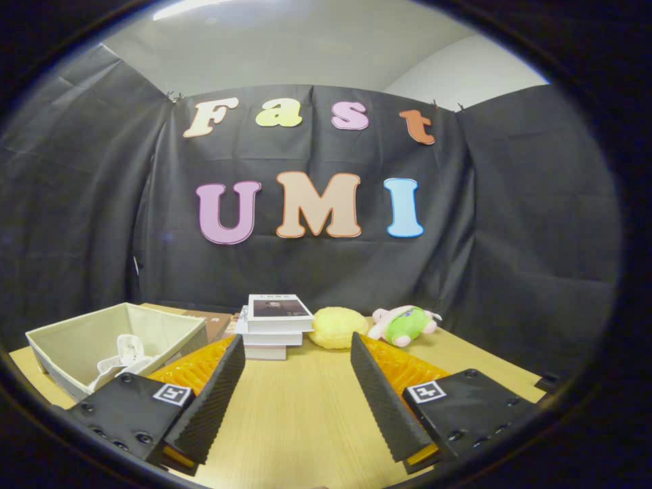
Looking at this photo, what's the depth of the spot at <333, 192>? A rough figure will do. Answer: 0.96 m
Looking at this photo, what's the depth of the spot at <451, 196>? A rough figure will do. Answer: 0.99 m
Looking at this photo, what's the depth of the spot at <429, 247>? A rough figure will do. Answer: 0.98 m
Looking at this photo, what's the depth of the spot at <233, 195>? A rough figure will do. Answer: 0.91 m
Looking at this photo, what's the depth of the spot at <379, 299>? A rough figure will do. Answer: 0.95 m
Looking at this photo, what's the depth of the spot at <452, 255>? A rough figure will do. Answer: 1.01 m
